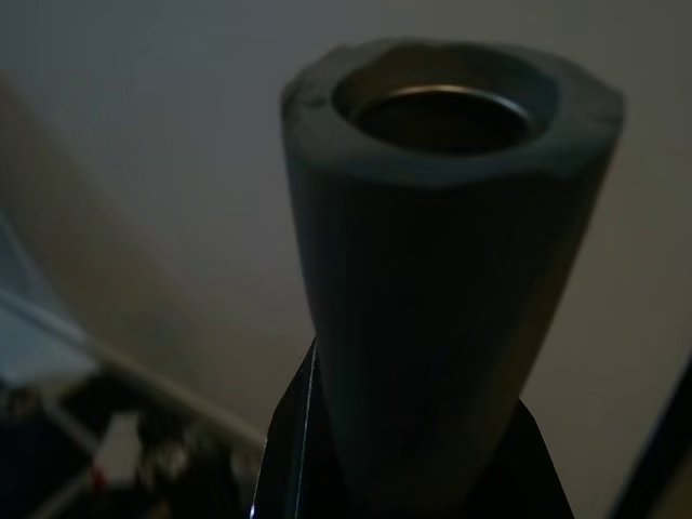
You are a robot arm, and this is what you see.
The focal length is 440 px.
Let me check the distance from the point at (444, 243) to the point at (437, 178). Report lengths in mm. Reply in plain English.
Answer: 23 millimetres
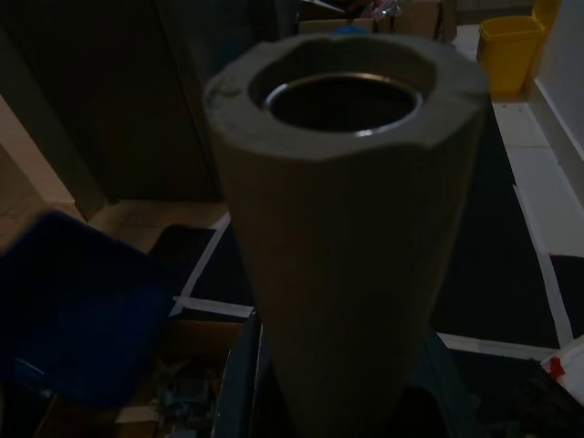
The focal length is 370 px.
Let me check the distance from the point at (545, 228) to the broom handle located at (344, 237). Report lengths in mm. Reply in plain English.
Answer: 1207 millimetres
